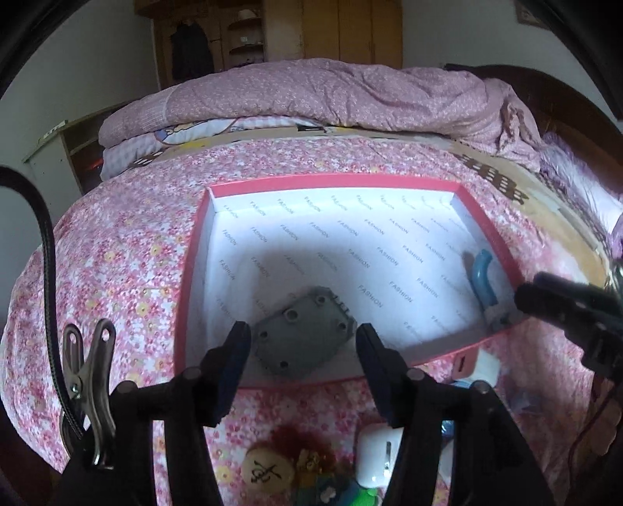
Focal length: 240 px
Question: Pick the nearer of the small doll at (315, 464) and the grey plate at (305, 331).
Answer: the small doll

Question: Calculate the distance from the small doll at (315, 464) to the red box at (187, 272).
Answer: 14.6cm

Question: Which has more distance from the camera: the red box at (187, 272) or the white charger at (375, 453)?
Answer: the red box

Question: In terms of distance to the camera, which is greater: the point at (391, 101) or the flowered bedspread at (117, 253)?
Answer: the point at (391, 101)

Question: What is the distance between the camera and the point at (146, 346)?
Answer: 14.6cm

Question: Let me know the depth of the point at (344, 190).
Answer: 22.6cm

